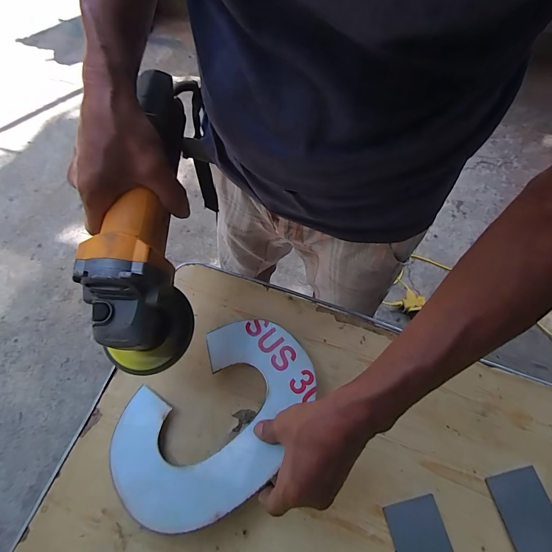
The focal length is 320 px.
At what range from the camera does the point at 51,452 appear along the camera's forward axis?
1022 mm

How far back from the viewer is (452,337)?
0.238m

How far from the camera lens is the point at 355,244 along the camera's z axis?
0.405 meters

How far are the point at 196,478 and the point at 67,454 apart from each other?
0.520 feet

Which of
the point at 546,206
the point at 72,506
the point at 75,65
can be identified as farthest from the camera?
the point at 75,65

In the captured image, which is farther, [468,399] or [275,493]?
[468,399]

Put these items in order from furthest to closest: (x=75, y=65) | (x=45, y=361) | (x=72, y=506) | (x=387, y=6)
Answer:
(x=75, y=65) > (x=45, y=361) > (x=72, y=506) > (x=387, y=6)

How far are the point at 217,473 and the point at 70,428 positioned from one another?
997 mm

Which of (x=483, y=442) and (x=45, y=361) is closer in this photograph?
(x=483, y=442)

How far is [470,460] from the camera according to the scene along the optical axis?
1.208 feet

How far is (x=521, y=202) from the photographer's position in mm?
250

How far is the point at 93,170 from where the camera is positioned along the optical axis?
266 mm

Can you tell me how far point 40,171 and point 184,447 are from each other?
5.468ft

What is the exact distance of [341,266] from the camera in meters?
0.466

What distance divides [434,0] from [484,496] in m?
0.449

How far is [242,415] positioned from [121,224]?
0.257 m

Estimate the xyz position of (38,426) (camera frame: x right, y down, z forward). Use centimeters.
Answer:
(-77.1, 49.0, 105.1)

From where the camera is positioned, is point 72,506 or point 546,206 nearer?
point 546,206

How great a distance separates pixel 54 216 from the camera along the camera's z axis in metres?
1.411

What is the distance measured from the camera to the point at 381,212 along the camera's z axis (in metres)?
0.337

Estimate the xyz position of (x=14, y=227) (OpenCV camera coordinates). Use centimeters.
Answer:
(-113.9, -21.1, 140.5)

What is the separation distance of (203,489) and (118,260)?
245 mm

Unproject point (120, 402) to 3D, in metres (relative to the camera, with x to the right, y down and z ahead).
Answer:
(-0.188, 0.153, 0.392)
